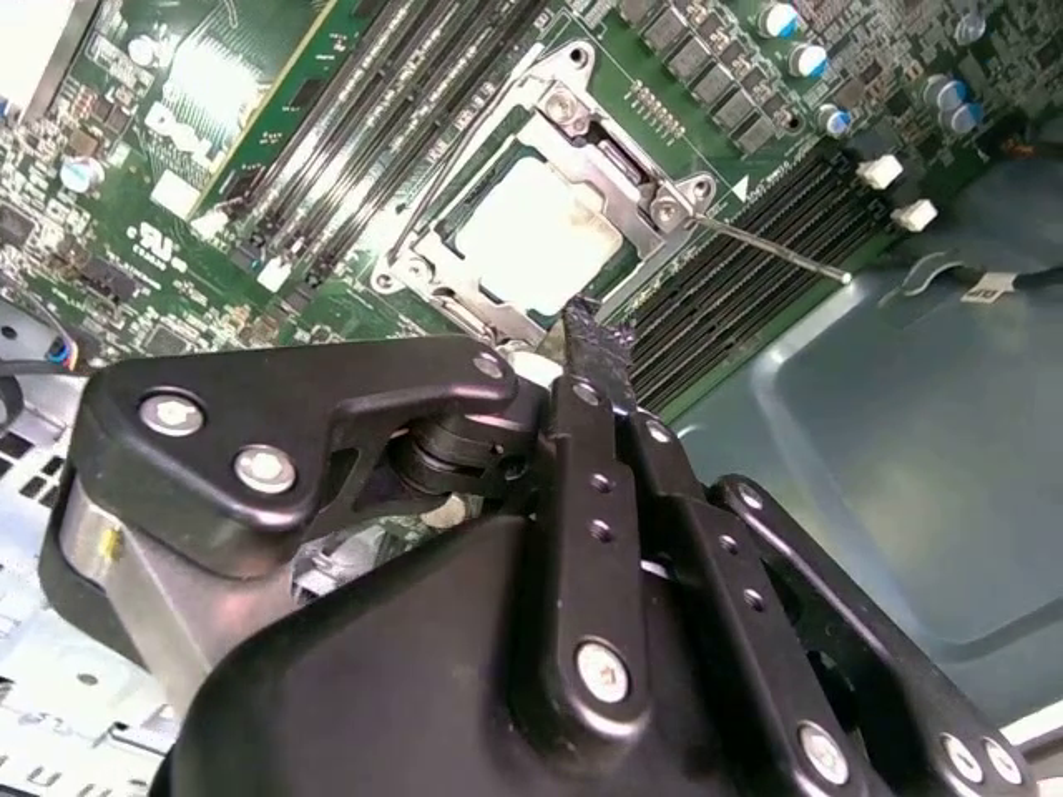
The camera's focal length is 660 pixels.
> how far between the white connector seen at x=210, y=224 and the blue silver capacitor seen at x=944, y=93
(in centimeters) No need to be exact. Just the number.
22
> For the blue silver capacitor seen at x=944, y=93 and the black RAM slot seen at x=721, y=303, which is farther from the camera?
black RAM slot
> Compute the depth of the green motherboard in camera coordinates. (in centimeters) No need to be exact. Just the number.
21
